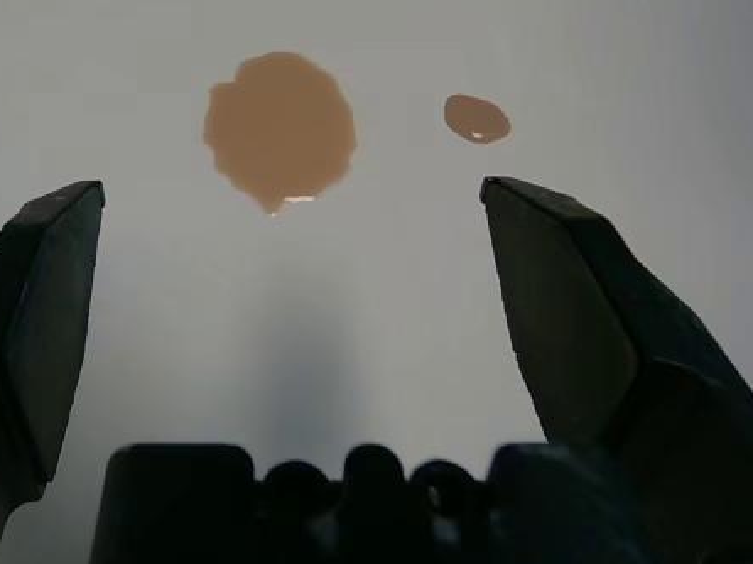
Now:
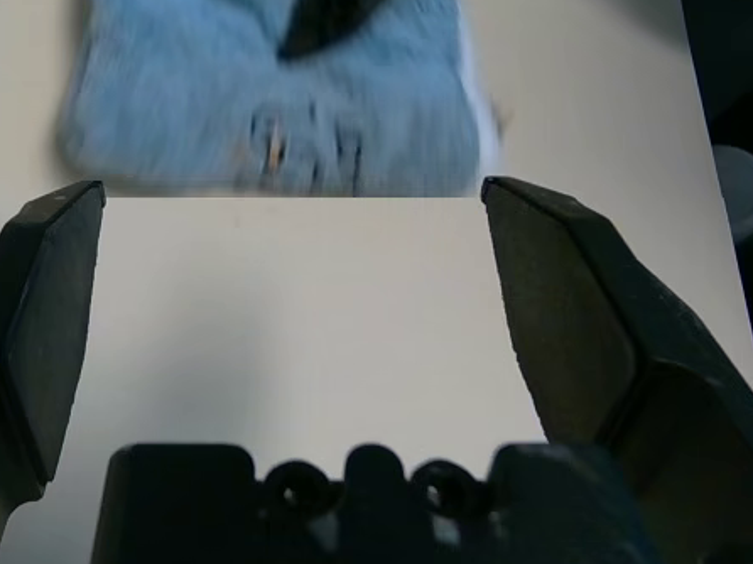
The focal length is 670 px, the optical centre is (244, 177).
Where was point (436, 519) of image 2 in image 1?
on the gripper
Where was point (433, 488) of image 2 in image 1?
on the gripper
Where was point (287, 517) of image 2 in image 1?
on the gripper
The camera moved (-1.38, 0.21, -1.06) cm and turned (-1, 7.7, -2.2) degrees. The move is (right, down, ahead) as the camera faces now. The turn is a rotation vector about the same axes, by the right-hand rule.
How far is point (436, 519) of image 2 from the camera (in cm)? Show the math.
In image 1: it moves with the camera, so can't triangulate
Depth ≈ 5.6 cm
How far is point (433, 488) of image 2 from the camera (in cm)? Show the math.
In image 1: it moves with the camera, so can't triangulate
Depth ≈ 6.0 cm
